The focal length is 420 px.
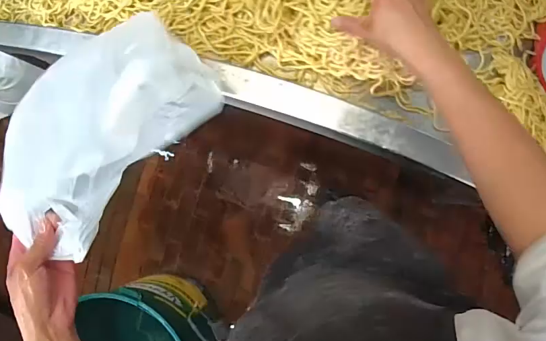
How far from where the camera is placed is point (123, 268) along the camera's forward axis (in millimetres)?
1521

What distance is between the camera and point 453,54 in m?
0.39

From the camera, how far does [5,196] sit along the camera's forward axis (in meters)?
0.41

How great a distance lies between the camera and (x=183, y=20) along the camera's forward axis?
2.298 ft

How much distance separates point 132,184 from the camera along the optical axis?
1.55 meters

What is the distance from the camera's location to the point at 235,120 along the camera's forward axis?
1.48m

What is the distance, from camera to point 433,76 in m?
0.39

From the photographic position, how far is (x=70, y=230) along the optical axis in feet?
1.30
